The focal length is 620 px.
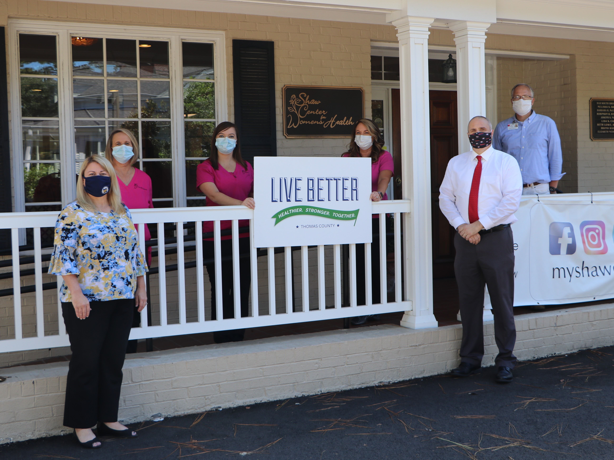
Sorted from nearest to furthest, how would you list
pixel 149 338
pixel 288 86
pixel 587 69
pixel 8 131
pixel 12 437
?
pixel 12 437, pixel 149 338, pixel 8 131, pixel 288 86, pixel 587 69

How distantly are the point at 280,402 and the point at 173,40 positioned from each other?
131 inches

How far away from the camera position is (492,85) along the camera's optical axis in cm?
738

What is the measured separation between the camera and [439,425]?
351 cm

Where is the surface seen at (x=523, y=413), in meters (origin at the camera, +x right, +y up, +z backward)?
(1.28, -1.08, -3.67)

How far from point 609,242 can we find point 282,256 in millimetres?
2862

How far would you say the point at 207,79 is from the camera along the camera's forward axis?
18.5ft

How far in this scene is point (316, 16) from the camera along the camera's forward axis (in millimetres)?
4594

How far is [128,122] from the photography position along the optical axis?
18.0 feet

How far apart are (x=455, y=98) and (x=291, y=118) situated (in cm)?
247

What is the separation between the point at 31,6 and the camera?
16.2 feet

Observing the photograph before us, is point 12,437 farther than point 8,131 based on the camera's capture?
No

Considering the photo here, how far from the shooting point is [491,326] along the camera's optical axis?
4.69 m

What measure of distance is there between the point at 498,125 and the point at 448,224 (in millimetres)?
2215

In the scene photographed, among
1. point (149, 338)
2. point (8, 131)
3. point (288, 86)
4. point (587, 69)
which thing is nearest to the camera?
point (149, 338)

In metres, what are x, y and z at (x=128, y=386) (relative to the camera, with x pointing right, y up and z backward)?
(-1.04, -0.92, -3.62)

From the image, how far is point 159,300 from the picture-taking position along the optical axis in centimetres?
517

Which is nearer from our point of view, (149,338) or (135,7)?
(149,338)

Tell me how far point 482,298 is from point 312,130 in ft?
7.97

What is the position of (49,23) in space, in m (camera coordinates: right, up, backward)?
(-2.10, 1.69, -5.05)

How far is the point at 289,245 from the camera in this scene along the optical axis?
414 cm

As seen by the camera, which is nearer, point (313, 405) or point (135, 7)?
point (313, 405)

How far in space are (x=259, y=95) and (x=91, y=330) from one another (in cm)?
313
